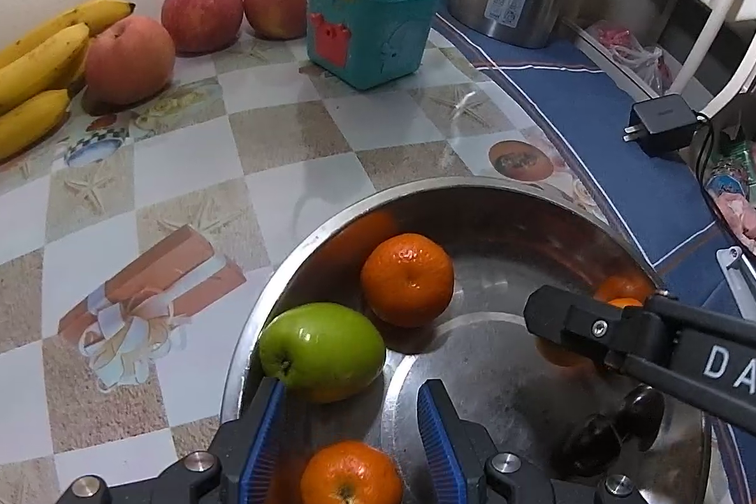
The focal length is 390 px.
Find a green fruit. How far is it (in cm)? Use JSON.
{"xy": [321, 346], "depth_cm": 12.6}
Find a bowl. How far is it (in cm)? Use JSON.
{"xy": [468, 184], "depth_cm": 18.6}
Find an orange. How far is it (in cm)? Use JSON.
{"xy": [350, 486], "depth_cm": 12.3}
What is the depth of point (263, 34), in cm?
30.0
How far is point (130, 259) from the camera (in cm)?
18.7
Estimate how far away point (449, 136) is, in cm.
25.1
